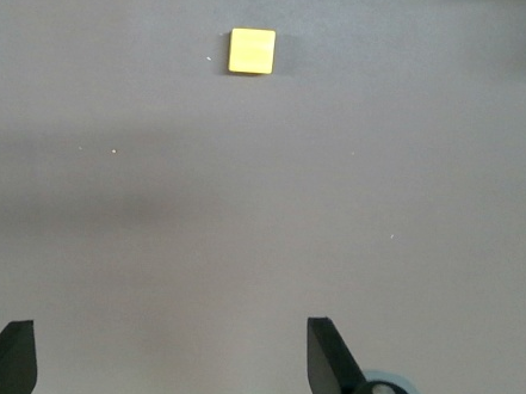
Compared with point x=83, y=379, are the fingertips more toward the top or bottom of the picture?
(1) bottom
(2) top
(2)
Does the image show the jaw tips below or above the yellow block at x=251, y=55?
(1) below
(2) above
(1)
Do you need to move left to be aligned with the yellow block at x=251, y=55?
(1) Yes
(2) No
(2)
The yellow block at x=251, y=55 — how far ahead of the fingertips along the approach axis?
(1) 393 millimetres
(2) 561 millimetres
(1)
